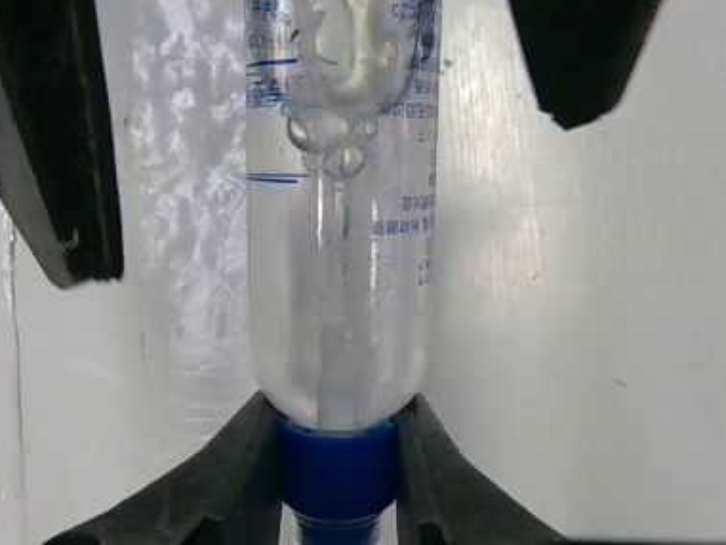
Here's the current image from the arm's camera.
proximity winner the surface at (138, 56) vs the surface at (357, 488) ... the surface at (357, 488)
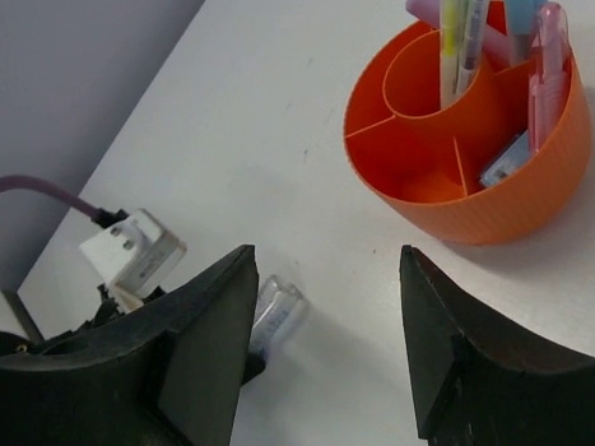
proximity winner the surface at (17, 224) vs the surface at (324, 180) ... the surface at (324, 180)
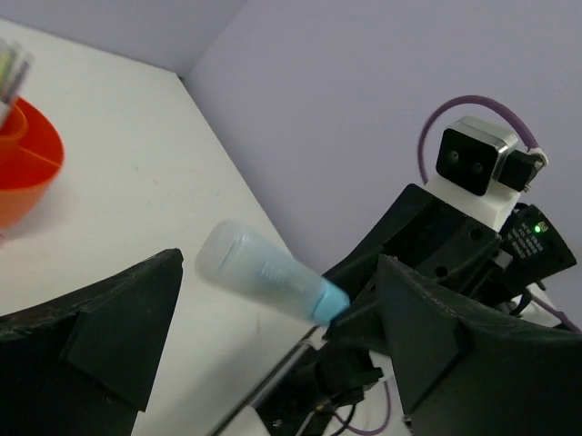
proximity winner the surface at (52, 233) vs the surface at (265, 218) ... the surface at (52, 233)
